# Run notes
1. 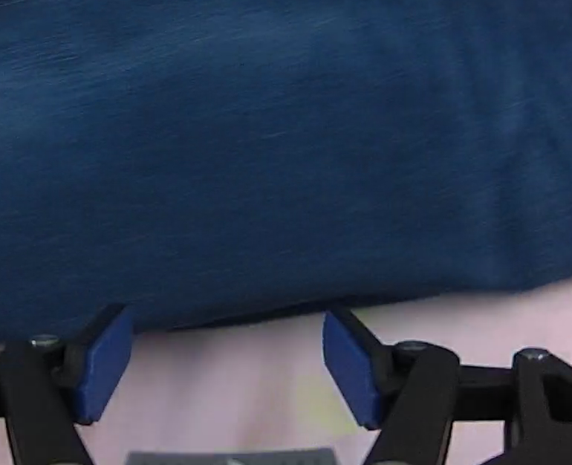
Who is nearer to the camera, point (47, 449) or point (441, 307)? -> point (47, 449)
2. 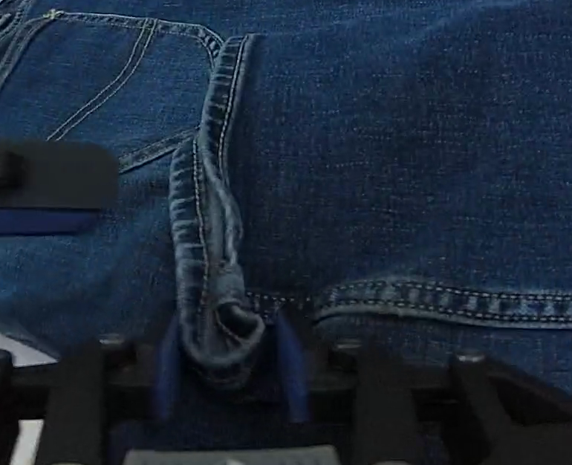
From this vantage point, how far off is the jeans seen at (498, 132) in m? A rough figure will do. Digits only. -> 0.15
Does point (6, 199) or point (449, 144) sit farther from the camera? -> point (449, 144)
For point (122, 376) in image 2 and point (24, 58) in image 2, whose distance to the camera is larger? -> point (24, 58) in image 2
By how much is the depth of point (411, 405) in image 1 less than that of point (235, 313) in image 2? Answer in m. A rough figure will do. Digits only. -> 0.05
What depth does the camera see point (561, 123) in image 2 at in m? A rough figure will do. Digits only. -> 0.14
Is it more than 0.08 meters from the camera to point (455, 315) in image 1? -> Yep.
